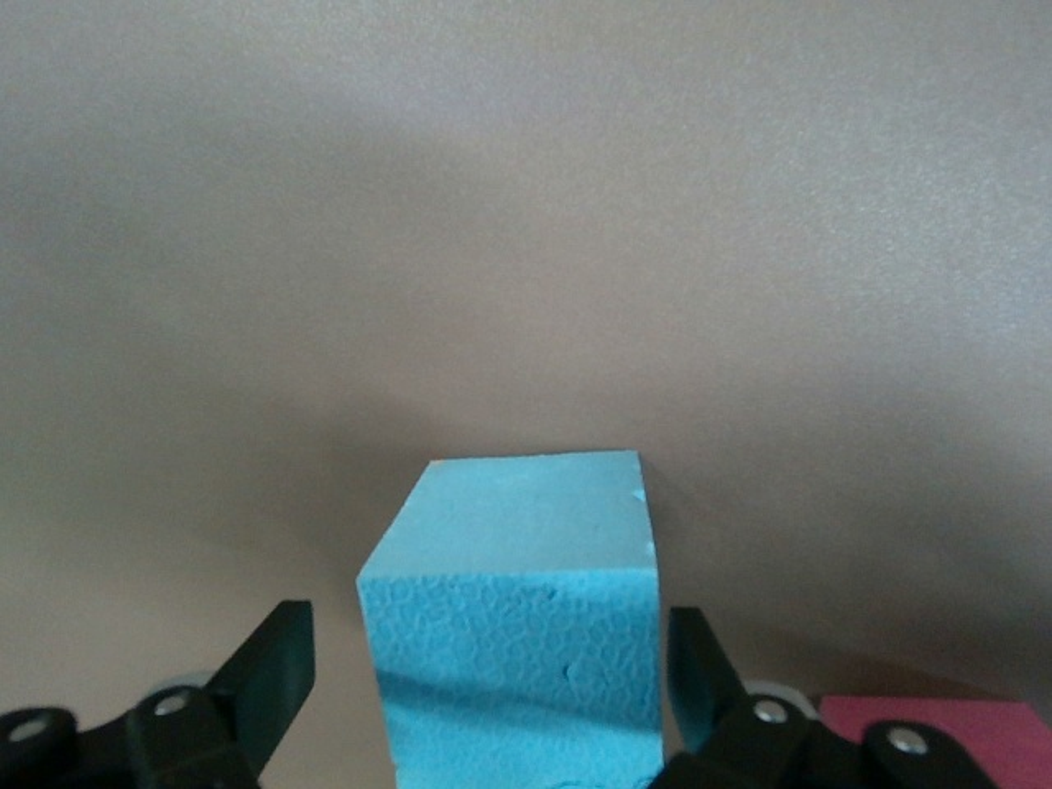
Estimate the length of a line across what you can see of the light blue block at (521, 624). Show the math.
Actual size ≈ 5.7 cm
Edges: (367, 632), (658, 618)
Size in pixels = √((658 - 367)² + (632 - 618)²) = 291 px
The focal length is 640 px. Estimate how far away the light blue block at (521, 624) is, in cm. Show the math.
Depth = focal length × actual size / size in pixels = 640 × 5.7 / 291 = 12.5 cm
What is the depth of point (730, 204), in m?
0.154
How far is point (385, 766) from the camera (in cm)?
21.8
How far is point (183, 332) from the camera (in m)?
0.176
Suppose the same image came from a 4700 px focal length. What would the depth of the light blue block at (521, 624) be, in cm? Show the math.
Depth = focal length × actual size / size in pixels = 4700 × 5.7 / 291 = 92.1 cm
